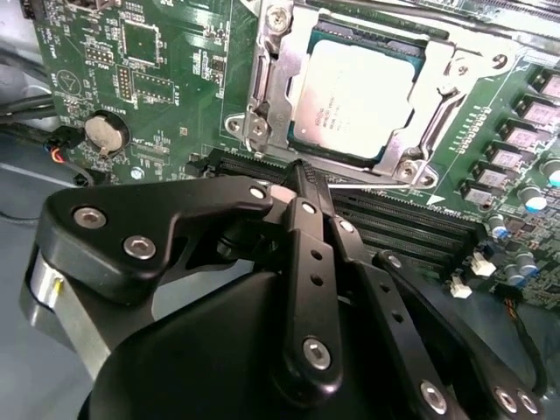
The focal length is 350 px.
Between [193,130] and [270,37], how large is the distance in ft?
0.206

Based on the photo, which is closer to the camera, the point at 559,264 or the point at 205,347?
the point at 205,347

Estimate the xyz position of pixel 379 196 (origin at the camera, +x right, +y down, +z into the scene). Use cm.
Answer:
(5.1, -0.5, 17.6)

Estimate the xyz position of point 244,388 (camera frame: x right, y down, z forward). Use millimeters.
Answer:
(-6, 32, 61)

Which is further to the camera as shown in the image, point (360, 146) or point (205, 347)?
point (360, 146)

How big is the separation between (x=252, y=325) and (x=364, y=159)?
0.349ft

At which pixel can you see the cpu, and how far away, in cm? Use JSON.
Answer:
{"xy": [357, 98], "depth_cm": 13.8}

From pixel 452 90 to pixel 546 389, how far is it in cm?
14.8

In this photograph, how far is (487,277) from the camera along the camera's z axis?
0.196 metres

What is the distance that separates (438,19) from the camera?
0.395 feet

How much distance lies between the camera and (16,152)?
0.217 metres

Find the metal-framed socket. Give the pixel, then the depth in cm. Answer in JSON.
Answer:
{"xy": [262, 87], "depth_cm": 14.5}

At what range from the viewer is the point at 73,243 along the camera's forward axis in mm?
68

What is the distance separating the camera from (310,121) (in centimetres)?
14.9

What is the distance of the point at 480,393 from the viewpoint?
0.264ft

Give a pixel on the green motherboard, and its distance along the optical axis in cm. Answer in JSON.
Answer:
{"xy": [158, 79], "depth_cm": 16.0}

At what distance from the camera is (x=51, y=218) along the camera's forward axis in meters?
0.070

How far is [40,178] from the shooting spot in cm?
20.7

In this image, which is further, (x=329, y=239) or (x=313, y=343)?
(x=329, y=239)

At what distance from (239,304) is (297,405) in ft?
0.081
